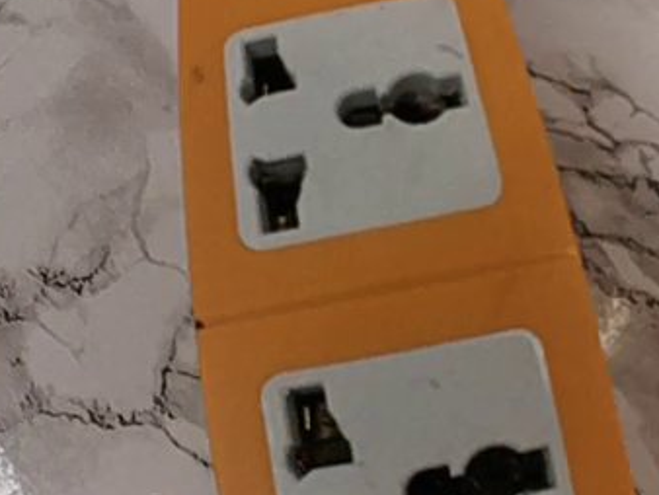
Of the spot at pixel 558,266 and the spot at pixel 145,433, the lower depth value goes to the spot at pixel 558,266.
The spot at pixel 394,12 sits 0.091 m from the camera.
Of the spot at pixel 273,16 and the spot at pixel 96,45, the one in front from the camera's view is the spot at pixel 273,16.
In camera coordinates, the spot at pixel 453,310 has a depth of 0.078 m.
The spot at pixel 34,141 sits 0.168 m from the camera.
